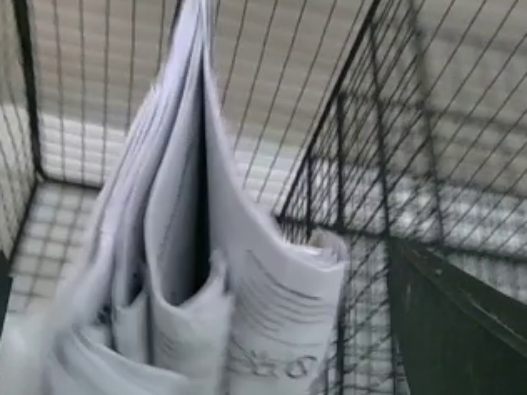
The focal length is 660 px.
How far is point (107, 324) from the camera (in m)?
0.18
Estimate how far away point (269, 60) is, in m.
0.46
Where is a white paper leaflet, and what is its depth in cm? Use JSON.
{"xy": [152, 394], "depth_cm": 17.9}
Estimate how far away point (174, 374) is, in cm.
18.3
